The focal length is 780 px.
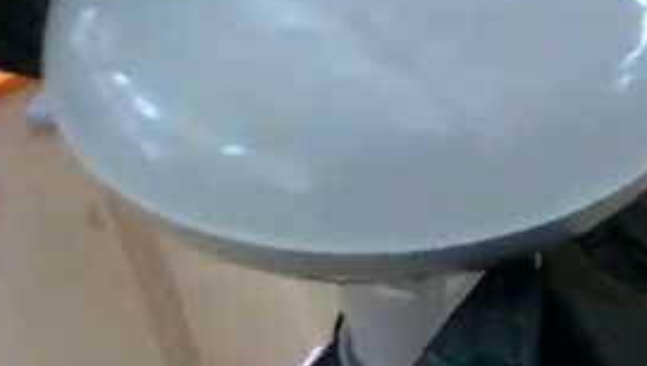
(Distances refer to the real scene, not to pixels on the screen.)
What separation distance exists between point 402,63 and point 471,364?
0.129 ft

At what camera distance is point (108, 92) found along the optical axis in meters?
0.102

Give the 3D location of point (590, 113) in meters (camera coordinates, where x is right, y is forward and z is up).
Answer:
(0.032, 0.089, 0.008)

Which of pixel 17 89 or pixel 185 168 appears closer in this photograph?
pixel 185 168

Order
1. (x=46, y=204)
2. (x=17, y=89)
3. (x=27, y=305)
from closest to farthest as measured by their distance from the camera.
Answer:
(x=27, y=305)
(x=46, y=204)
(x=17, y=89)

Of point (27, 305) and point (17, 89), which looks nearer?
point (27, 305)

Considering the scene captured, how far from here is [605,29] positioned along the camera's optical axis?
9.3 cm

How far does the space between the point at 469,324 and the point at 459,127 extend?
0.023 m

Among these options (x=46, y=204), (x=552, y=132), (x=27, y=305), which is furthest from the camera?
(x=46, y=204)

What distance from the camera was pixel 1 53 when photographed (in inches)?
6.54

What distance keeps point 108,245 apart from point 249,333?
0.072 m

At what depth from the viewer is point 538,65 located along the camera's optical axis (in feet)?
0.301

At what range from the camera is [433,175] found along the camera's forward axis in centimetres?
8.8

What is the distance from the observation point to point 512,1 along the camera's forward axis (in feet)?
0.317

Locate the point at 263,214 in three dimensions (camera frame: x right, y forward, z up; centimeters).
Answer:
(-0.6, 9.0, -0.3)

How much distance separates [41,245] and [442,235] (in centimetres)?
26.2

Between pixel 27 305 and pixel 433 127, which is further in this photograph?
pixel 27 305

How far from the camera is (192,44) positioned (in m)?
0.102

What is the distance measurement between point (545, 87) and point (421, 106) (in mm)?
15

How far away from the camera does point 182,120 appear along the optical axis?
96 millimetres

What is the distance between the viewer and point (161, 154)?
0.095 metres

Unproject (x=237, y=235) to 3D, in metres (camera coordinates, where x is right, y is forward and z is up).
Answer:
(-0.009, 0.090, -0.006)
